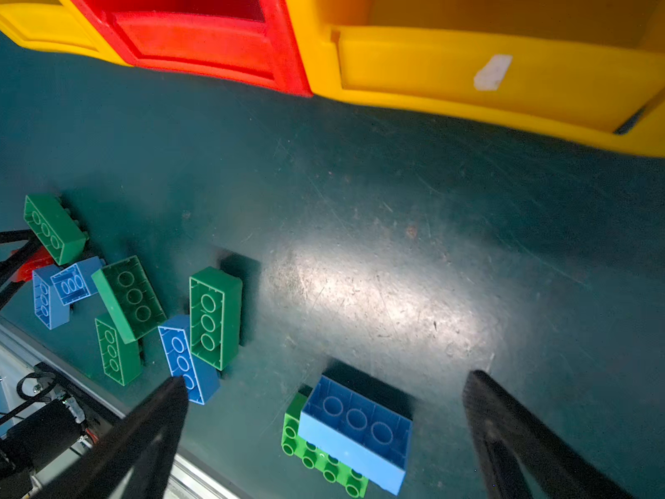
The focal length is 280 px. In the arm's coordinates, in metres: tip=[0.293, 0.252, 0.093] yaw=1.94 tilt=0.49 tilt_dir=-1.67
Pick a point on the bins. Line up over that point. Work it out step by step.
Bins: pixel (389, 74)
Spot straight below the gripper: (369, 292)
Offset right in the picture ≈ 0.014 m
Offset up in the picture ≈ 0.099 m
Picture right, in the arm's axes = (cos(yaw), sin(yaw)) = (cos(1.94), sin(1.94)) = (-0.361, 0.933)
Picture up, in the arm's axes = (-sin(yaw), cos(yaw)) = (-0.933, -0.361)
Move = offset right * picture right + offset up * picture up = 0.014 * (-0.361, 0.933) + 0.099 * (-0.933, -0.361) = (-0.097, -0.023) m
New position = tip + move = (0.293, 0.252) + (-0.097, -0.023) = (0.196, 0.229) m
Length of the move = sqrt((-0.097)^2 + (-0.023)^2) = 0.100 m
Lined up before moving (within 0.02 m)? 0.100 >= 0.02, so no
